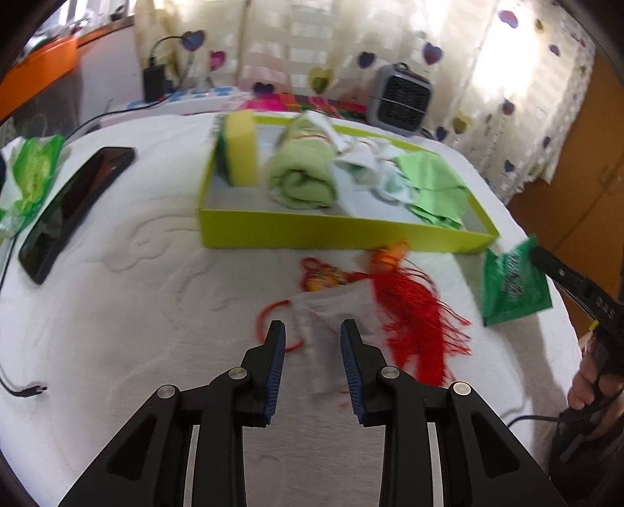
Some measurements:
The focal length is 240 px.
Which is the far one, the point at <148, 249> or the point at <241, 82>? point at <241, 82>
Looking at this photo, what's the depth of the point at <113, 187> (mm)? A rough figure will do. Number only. 159
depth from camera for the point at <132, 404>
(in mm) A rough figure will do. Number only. 87
